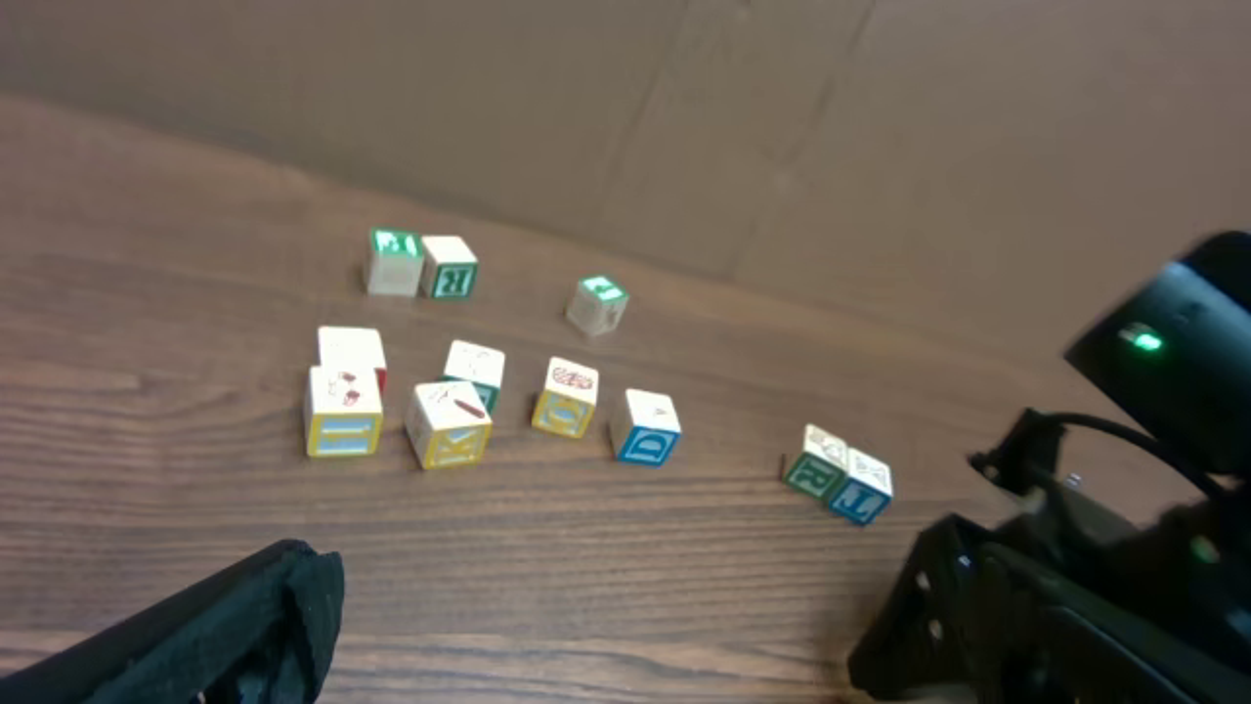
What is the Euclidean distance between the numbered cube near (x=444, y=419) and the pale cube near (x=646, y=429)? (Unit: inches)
About 4.4 inches
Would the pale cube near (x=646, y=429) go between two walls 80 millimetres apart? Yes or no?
Yes
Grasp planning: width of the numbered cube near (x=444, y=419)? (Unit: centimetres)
About 4.4 centimetres
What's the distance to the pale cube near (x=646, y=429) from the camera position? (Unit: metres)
About 0.358 metres
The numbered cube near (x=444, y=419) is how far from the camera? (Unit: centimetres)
About 30.2 centimetres
